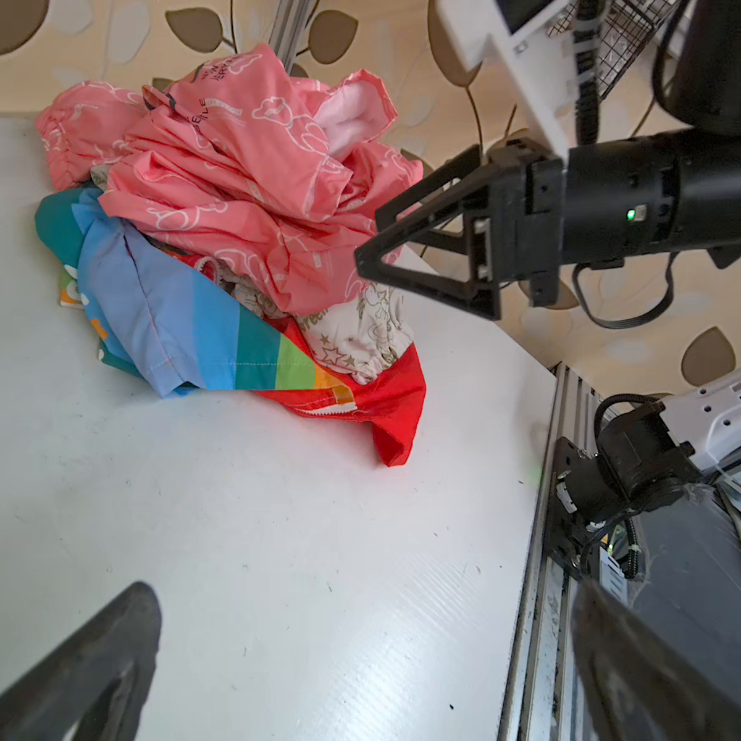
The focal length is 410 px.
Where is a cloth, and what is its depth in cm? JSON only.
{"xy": [255, 176], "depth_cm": 35.9}
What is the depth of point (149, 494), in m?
0.283
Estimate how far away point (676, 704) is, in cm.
6.3
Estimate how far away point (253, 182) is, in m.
0.367
